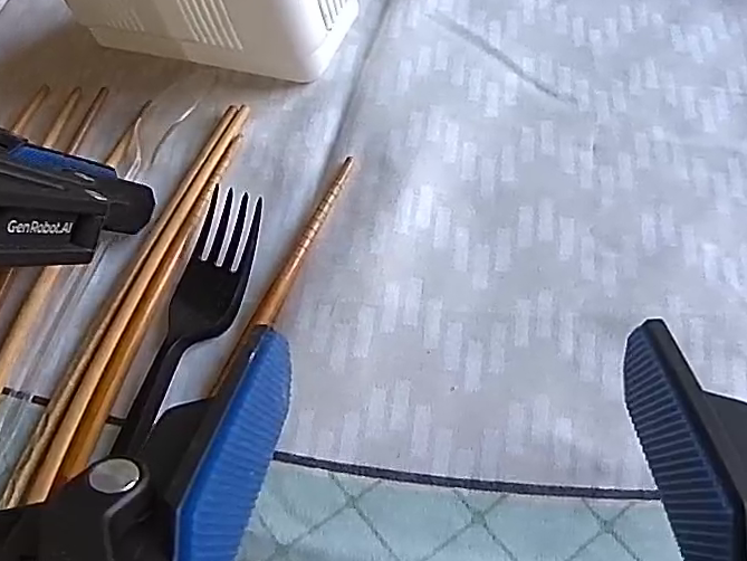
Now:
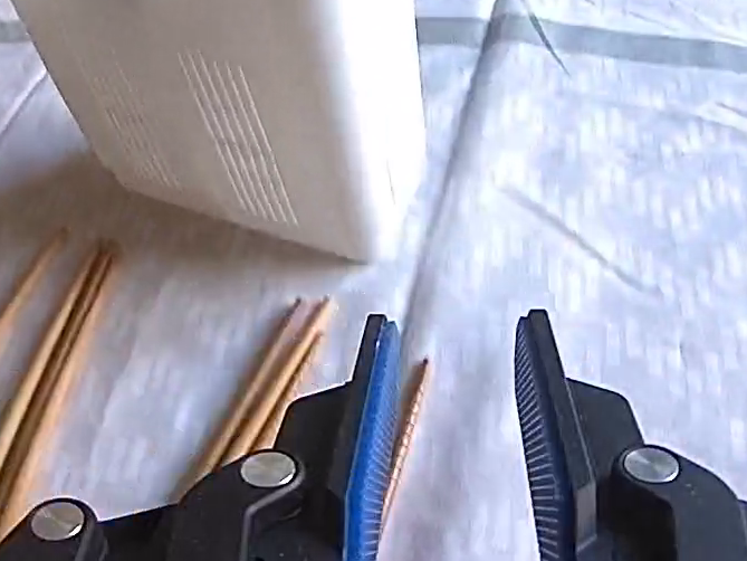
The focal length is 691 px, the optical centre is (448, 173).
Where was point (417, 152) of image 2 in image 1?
out of view
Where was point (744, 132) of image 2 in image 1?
out of view
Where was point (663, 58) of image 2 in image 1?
out of view
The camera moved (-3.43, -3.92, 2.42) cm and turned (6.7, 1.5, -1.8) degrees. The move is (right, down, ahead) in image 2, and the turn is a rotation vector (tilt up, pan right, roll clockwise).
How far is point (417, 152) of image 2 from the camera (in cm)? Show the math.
Same point in image 1: out of view, so can't triangulate
Depth by eye: about 26.2 cm
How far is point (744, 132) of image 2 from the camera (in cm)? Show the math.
Same point in image 1: out of view, so can't triangulate
Depth by eye: about 28.8 cm
